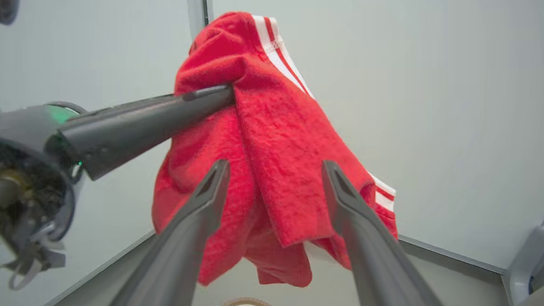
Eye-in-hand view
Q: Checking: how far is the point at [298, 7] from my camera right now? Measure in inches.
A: Roughly 22.9 inches.
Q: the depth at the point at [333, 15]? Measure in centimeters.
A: Roughly 55.1 centimeters.
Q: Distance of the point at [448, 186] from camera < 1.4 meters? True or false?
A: True.
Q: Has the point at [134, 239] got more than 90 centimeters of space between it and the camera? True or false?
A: False.
